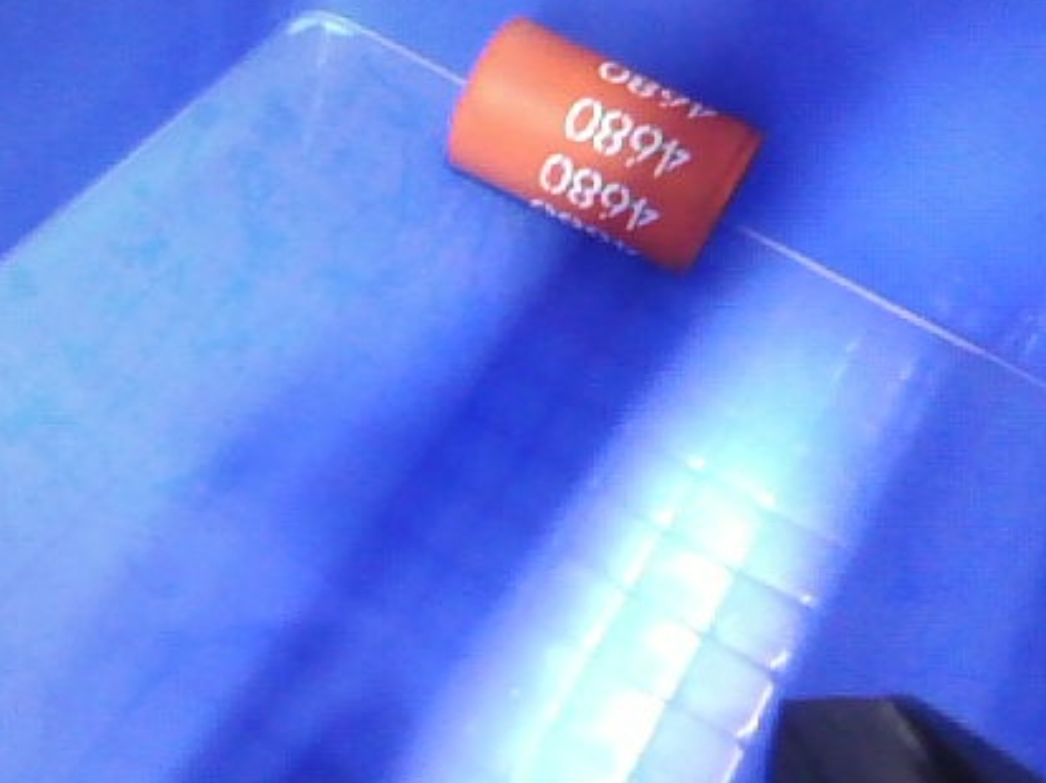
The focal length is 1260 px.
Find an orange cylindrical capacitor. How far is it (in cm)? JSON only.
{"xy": [605, 142], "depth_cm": 32.5}
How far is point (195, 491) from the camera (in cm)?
32.3
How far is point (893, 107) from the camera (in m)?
0.345
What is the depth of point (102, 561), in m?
0.300
